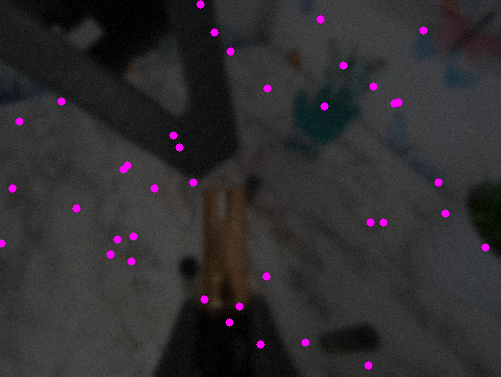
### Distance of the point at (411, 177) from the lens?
486 mm.

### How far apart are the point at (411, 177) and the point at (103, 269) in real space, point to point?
533 mm.

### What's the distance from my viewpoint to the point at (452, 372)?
317 mm.

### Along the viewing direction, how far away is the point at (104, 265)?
279 mm.

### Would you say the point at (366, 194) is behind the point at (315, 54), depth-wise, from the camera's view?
No.

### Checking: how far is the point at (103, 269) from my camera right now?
277 mm.

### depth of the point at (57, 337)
233 mm.

